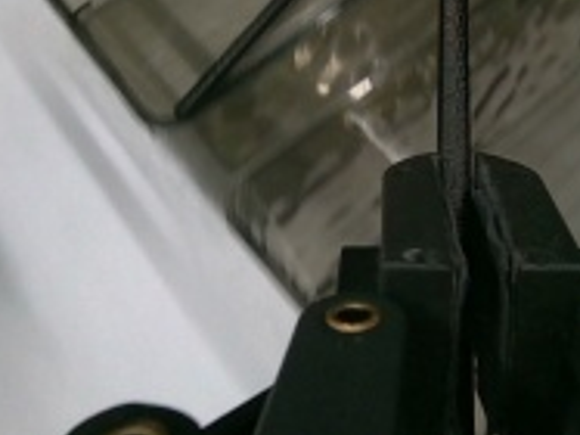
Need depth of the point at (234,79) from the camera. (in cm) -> The point at (234,79) sits 18.4cm from the camera.
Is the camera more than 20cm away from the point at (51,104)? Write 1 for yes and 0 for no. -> 1
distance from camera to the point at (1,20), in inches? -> From the viewpoint of this photo, the point at (1,20) is 13.3in away.
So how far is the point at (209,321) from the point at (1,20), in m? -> The distance separating the point at (209,321) and the point at (1,20) is roughly 0.197m.
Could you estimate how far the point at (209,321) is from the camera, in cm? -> The point at (209,321) is at a depth of 24.0cm.
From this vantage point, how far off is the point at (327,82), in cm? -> In this image, the depth of the point at (327,82) is roughly 19.9cm.
